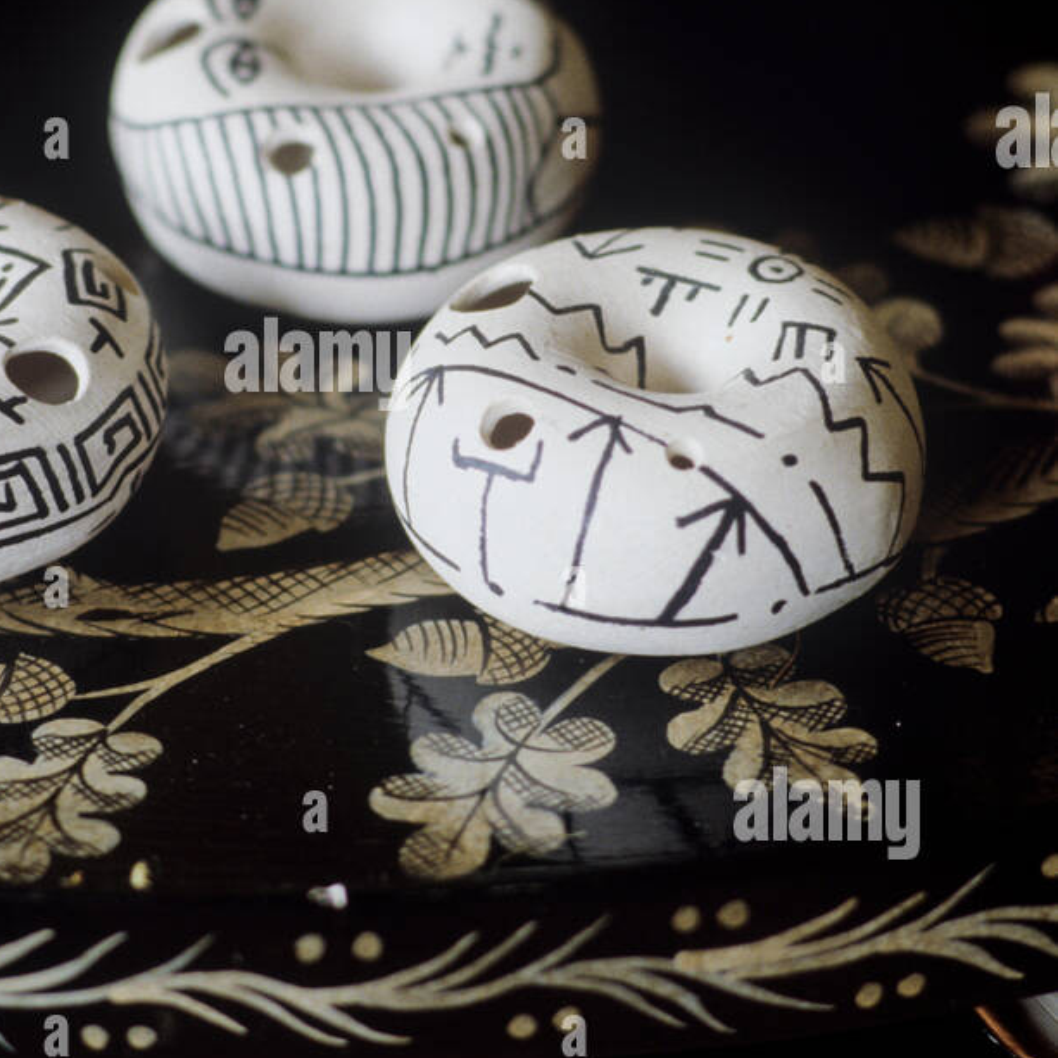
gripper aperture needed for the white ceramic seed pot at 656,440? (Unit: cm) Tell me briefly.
Probably around 6.5 cm.
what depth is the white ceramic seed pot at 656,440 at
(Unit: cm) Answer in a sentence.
It's roughly 50.1 cm from the lens.
